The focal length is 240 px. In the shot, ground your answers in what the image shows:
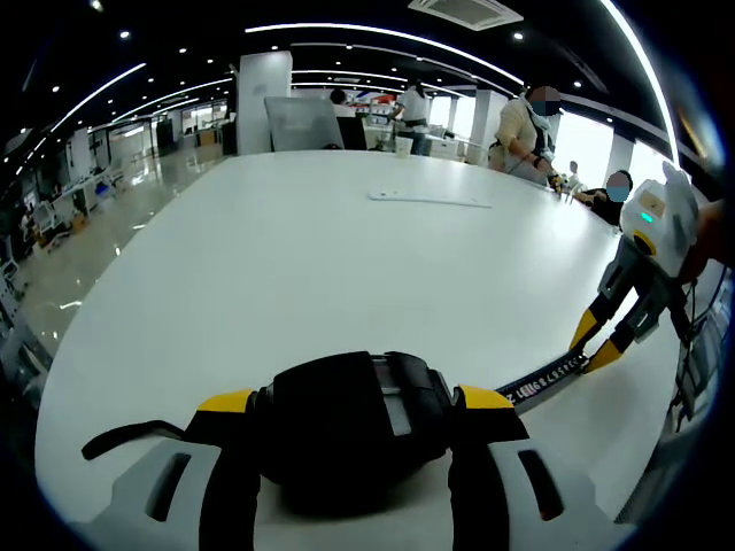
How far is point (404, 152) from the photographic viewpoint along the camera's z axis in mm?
849

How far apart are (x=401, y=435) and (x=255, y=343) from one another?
151 millimetres

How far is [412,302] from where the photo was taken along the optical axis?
0.760 feet

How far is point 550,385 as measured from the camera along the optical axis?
147 millimetres

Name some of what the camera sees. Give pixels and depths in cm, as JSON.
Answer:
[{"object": "tape measure case", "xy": [350, 431], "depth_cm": 6.2}]

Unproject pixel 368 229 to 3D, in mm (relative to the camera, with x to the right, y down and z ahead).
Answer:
(9, -76, 345)

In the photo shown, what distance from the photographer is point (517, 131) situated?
102.0 cm

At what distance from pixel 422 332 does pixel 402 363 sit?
132 millimetres

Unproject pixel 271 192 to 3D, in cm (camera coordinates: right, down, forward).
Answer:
(-18.7, -18.4, 45.5)

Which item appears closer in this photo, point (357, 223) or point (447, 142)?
point (357, 223)

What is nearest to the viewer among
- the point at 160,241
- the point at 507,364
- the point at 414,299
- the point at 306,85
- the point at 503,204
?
the point at 507,364

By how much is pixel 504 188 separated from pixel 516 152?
2.178ft

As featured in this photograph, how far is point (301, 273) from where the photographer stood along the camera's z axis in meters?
0.25

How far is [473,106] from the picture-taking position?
440.8cm

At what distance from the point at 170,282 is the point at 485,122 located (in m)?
6.02

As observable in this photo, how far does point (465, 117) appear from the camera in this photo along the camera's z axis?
4.73 metres

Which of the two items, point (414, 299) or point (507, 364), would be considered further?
point (414, 299)

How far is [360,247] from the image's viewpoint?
0.995 ft
